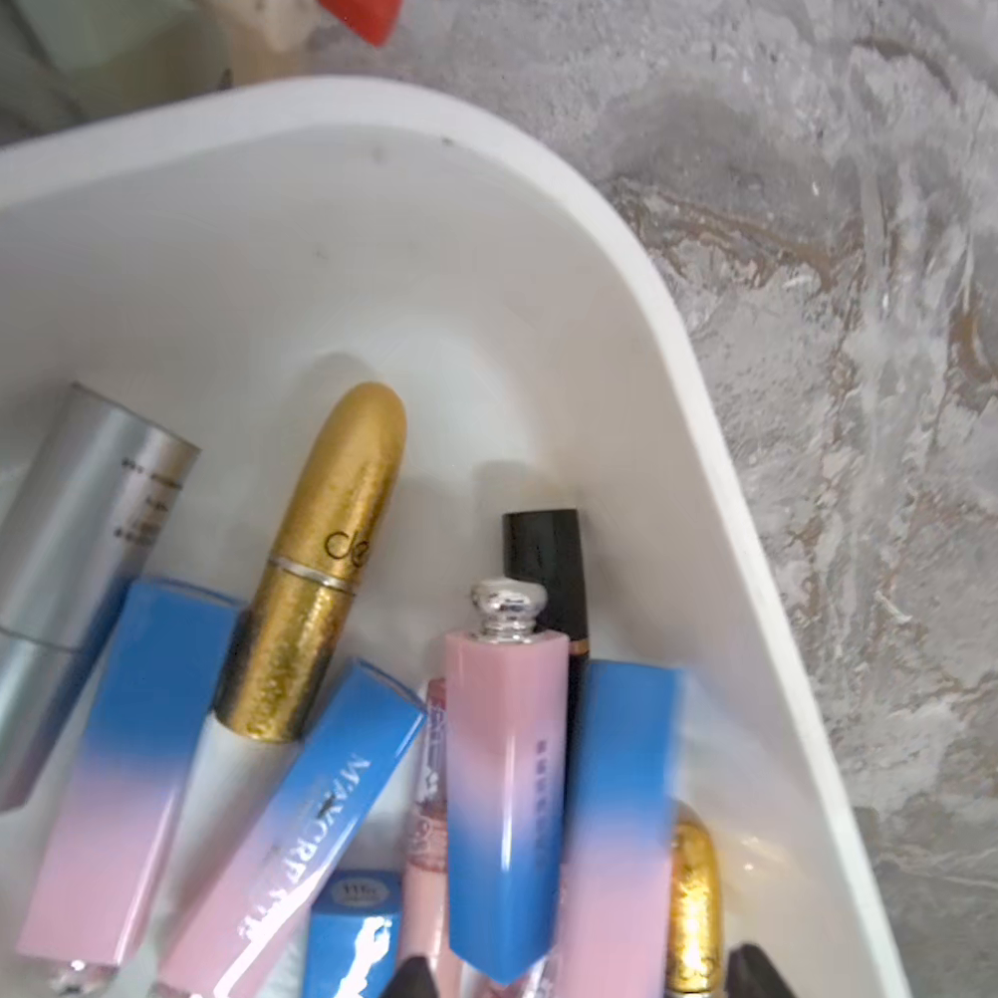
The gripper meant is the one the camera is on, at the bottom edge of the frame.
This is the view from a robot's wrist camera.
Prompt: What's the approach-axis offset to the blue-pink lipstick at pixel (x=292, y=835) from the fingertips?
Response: about 4.2 centimeters

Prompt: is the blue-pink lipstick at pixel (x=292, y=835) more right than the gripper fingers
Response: no

